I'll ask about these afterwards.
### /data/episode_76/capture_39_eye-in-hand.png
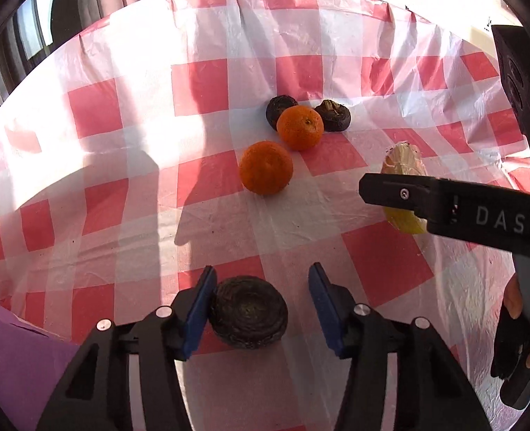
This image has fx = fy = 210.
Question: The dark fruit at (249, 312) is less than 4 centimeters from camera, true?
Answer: No.

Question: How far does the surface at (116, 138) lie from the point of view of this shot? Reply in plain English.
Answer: In this image, the depth of the surface at (116, 138) is roughly 16.6 centimeters.

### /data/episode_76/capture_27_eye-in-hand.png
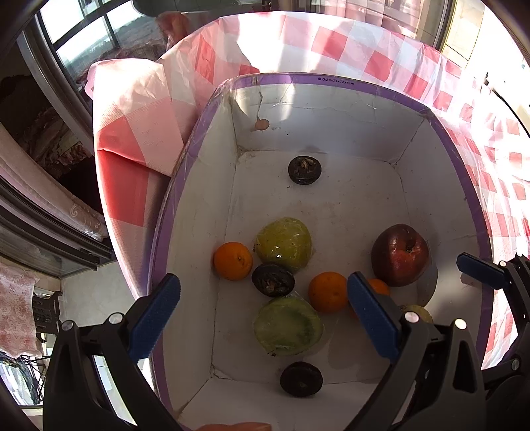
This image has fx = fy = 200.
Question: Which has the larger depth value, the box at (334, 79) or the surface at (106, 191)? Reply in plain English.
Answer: Of the box at (334, 79) and the surface at (106, 191), the one farther from the camera is the box at (334, 79).

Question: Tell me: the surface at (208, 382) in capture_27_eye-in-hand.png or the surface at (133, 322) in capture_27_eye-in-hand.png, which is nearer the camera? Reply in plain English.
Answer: For the surface at (208, 382) in capture_27_eye-in-hand.png versus the surface at (133, 322) in capture_27_eye-in-hand.png, closer to the camera is the surface at (133, 322) in capture_27_eye-in-hand.png.

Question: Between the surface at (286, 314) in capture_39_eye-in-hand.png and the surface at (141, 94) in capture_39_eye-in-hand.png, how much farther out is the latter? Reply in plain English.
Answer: The front-to-back separation from the surface at (286, 314) in capture_39_eye-in-hand.png back to the surface at (141, 94) in capture_39_eye-in-hand.png is 5.4 centimeters.

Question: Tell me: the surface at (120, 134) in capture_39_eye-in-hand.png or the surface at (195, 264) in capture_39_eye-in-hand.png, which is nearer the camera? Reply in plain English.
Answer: Looking at the surface at (120, 134) in capture_39_eye-in-hand.png and the surface at (195, 264) in capture_39_eye-in-hand.png, what sits nearer the lens is the surface at (195, 264) in capture_39_eye-in-hand.png.

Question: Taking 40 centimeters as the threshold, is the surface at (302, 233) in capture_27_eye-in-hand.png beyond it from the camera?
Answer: No.

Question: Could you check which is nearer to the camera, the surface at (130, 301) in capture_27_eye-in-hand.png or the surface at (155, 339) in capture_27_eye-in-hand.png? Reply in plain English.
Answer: Between the surface at (130, 301) in capture_27_eye-in-hand.png and the surface at (155, 339) in capture_27_eye-in-hand.png, the one more in the foreground is the surface at (155, 339) in capture_27_eye-in-hand.png.

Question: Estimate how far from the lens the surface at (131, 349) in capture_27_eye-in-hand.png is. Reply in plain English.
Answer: The scene depth at the surface at (131, 349) in capture_27_eye-in-hand.png is 5.2 centimeters.

